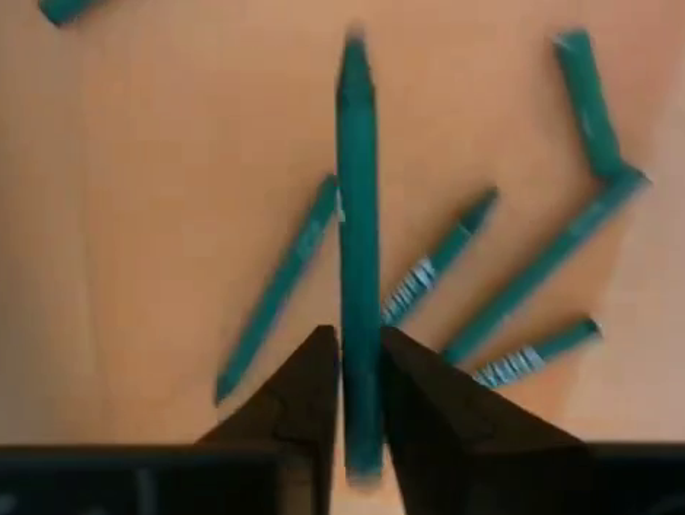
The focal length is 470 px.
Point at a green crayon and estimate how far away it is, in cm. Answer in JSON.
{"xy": [570, 44], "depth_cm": 12.1}
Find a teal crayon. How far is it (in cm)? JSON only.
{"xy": [357, 129], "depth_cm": 8.8}
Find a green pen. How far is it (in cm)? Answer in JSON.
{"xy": [305, 242], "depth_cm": 14.2}
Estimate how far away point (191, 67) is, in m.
0.127
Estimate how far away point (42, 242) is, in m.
0.147
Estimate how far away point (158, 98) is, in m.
0.130
